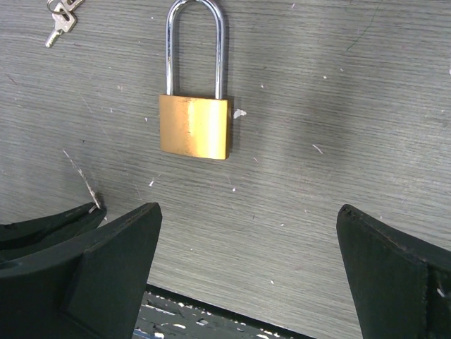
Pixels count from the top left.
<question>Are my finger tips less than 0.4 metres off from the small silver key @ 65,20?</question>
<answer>Yes.</answer>
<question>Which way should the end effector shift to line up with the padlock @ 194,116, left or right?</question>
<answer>Left.</answer>
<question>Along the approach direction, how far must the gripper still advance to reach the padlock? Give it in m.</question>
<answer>Approximately 0.095 metres.</answer>
